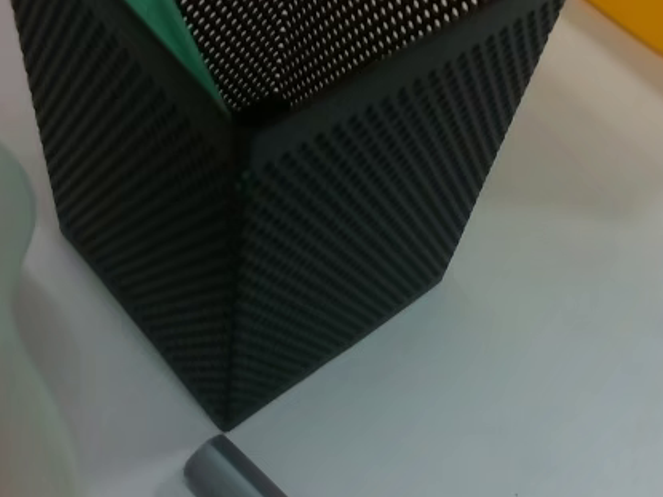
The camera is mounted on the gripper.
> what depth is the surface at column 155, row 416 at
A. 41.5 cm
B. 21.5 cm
B
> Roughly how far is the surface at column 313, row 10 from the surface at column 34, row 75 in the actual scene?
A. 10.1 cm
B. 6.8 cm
B
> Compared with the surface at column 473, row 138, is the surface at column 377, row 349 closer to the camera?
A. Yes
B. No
B
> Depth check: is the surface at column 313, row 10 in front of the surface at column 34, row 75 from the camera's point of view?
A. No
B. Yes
A
